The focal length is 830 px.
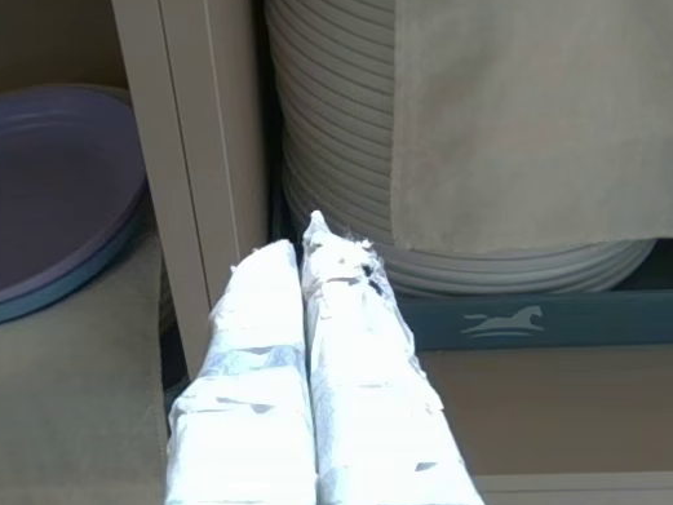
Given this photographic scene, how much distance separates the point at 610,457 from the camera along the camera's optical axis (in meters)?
0.399

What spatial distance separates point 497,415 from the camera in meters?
0.417

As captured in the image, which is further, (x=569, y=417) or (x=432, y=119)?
(x=569, y=417)

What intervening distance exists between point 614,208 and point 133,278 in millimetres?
231

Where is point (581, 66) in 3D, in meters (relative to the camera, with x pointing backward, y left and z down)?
(-0.353, -0.097, -0.074)

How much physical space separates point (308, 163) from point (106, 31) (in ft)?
0.867

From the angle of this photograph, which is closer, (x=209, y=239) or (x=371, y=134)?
(x=209, y=239)

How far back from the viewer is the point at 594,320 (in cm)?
44.1

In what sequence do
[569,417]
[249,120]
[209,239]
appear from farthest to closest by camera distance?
[569,417] > [249,120] > [209,239]

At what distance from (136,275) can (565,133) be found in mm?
211

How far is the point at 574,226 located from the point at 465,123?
81 millimetres

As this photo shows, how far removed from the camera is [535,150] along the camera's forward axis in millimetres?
375

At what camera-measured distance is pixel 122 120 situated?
18.67 inches

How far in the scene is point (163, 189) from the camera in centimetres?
28.4

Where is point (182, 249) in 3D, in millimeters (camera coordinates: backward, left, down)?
(-302, 57, -1)

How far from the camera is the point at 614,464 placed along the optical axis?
0.397 m

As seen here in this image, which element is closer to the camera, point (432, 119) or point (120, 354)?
point (432, 119)

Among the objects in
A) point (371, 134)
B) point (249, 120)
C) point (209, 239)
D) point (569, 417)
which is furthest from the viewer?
point (569, 417)

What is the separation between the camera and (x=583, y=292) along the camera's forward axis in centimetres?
43.3

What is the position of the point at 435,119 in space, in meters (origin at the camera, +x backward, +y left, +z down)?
(-0.360, -0.040, -0.055)

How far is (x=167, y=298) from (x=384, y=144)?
13.6 cm

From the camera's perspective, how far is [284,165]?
1.394 ft

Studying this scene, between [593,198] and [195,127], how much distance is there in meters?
0.205
